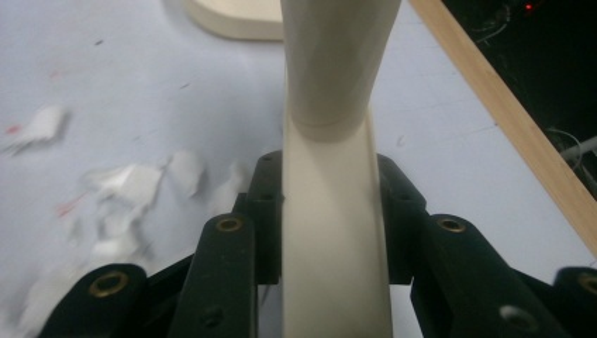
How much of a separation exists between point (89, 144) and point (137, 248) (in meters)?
0.054

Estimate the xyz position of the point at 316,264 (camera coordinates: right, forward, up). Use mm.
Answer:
(5, 77, -24)

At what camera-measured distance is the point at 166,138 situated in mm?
152

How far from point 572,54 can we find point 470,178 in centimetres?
156.8

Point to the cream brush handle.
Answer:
(335,204)

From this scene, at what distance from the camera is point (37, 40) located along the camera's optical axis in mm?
153

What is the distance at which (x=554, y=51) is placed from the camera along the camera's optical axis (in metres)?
1.353

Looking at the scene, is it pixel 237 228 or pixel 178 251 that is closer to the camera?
pixel 237 228

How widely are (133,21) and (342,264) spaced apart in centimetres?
18.4

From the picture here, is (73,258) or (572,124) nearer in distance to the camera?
(73,258)

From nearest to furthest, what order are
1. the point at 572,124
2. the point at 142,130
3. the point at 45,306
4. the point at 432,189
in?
the point at 45,306 < the point at 142,130 < the point at 432,189 < the point at 572,124

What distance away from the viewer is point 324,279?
0.248 ft

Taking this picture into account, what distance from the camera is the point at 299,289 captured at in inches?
2.94

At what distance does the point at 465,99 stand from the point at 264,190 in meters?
0.239

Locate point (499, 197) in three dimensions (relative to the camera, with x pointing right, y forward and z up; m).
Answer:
(0.143, 0.216, -0.021)

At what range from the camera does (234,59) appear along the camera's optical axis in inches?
7.51

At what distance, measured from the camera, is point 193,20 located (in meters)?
0.194

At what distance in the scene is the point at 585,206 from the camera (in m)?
0.279
